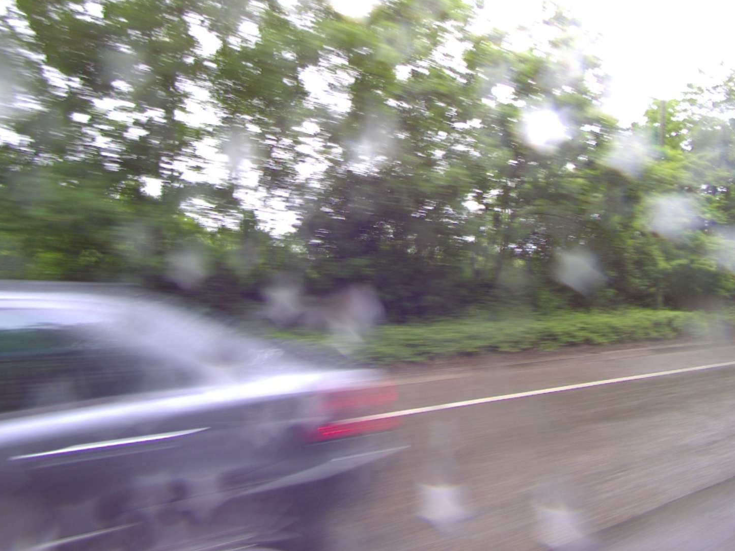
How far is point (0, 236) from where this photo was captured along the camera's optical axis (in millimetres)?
5098

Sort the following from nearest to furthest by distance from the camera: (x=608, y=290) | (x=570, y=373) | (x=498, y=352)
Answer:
(x=570, y=373), (x=498, y=352), (x=608, y=290)

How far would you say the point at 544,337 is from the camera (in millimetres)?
9319

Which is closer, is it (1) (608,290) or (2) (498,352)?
(2) (498,352)

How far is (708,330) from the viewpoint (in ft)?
42.2

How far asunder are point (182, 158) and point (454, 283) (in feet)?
21.5

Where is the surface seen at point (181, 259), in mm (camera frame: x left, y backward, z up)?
(2833, -7451, 239)

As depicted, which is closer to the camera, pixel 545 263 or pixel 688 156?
pixel 545 263

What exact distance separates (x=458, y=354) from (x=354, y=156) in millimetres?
3843

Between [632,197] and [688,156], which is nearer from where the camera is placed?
[632,197]

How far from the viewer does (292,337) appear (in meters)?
2.40

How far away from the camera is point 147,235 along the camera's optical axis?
588cm

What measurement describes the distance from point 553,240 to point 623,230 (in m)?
1.91

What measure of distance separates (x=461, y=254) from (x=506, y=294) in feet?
4.52

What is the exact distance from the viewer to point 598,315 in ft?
34.9

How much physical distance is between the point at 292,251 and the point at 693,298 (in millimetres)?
12256

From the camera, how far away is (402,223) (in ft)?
29.7

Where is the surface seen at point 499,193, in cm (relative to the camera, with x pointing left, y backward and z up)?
(-329, -1280, 199)

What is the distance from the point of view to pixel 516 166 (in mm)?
10120

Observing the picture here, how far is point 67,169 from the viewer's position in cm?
568

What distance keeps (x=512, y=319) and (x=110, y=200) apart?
6.92 m

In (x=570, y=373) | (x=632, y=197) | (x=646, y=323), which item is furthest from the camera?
(x=646, y=323)

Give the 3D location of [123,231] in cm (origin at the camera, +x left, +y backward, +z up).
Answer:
(283, -561, 49)
